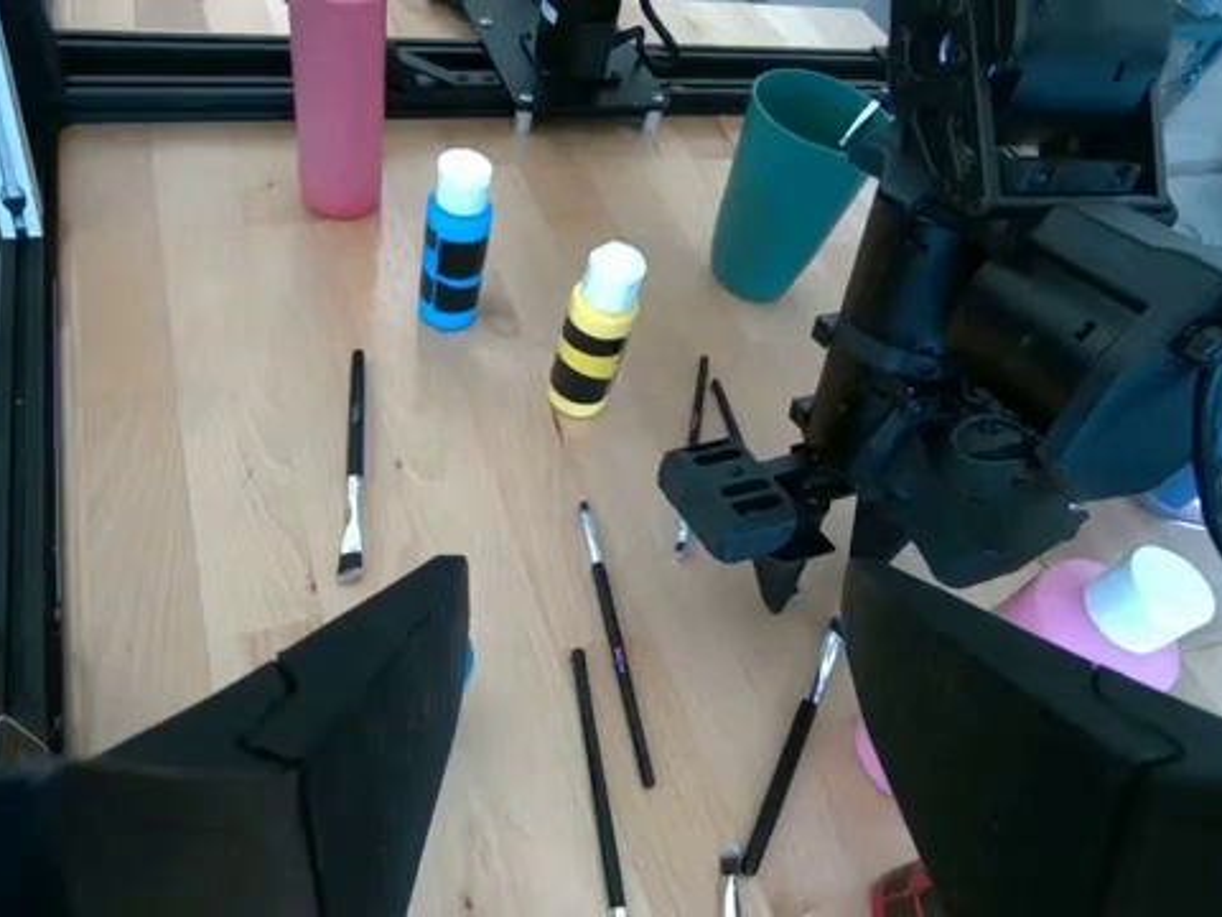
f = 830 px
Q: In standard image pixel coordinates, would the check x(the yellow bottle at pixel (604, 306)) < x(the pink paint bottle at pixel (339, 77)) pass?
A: no
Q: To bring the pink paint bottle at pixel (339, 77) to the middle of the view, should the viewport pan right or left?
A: left
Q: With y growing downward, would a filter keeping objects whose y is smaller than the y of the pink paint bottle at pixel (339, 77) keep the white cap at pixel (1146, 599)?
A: no
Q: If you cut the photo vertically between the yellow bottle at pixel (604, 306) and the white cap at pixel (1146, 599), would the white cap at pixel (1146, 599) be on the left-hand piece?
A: no
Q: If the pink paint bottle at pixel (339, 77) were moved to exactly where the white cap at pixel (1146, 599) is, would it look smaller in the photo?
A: no
